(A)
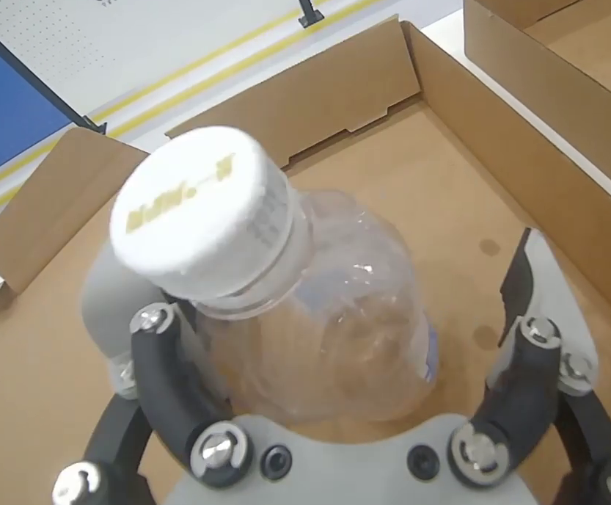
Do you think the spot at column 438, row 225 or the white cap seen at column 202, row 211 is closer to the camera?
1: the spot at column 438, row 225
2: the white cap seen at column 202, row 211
2
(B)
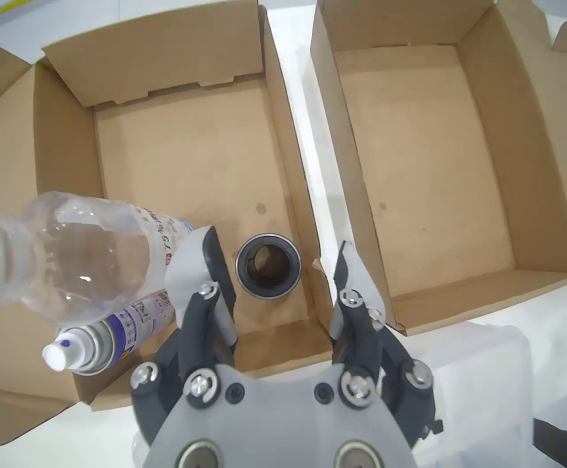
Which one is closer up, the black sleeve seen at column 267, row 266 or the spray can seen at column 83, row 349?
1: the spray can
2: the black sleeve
1
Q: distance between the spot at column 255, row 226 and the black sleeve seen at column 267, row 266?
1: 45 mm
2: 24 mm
1
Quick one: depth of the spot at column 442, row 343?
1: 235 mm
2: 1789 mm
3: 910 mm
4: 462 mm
1
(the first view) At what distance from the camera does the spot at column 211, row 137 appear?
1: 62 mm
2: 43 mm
1
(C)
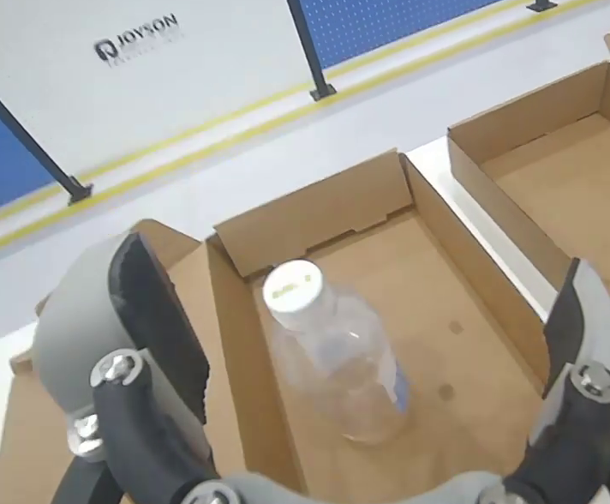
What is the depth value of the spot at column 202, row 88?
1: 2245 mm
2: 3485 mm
1
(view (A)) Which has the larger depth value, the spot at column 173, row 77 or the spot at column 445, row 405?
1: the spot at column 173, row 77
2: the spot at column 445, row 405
1
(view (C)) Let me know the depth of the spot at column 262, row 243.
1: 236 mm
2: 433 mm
2
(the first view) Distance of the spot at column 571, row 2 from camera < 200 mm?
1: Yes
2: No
2
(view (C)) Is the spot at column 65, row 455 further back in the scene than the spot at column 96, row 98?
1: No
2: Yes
1
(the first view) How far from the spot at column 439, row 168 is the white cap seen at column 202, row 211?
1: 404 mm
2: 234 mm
2
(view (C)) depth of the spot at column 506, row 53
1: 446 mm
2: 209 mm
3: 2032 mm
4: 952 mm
3
